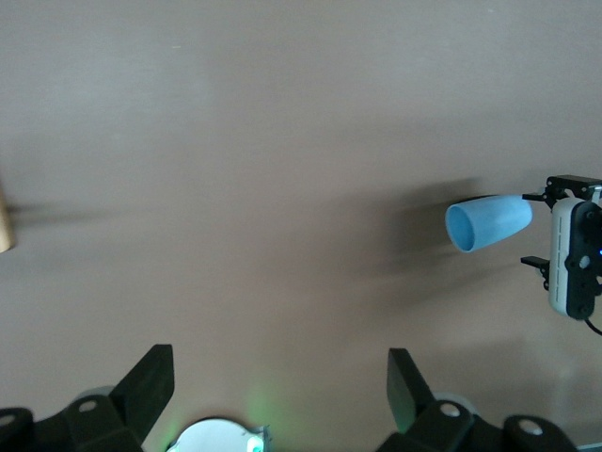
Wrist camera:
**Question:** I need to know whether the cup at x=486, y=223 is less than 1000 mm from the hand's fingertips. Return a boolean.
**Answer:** True

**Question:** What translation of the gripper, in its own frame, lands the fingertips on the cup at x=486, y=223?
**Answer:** Right 267 mm, up 41 mm and forward 351 mm

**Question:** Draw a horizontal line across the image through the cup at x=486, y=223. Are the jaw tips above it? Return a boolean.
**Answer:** False

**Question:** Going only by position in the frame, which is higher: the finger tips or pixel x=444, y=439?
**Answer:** The finger tips

